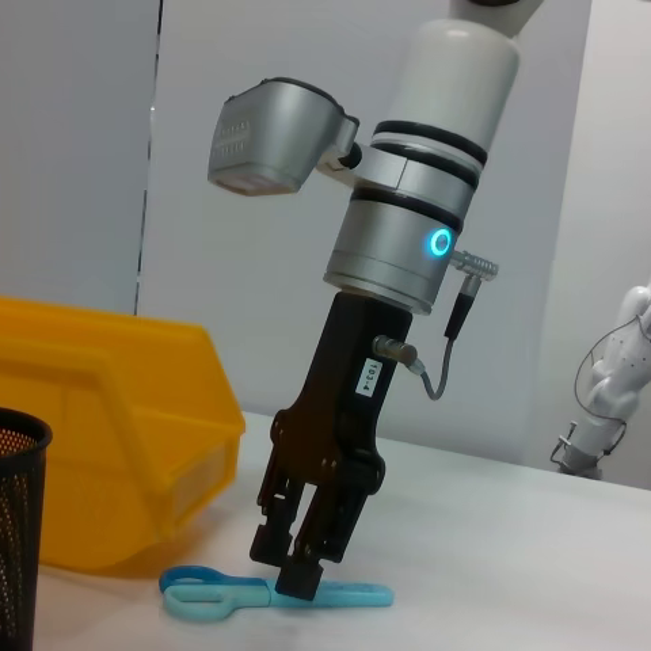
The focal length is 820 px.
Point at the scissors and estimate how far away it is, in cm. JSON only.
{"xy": [273, 592], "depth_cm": 42.7}
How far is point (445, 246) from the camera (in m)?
0.402
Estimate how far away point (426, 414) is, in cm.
80.3
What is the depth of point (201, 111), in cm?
84.1
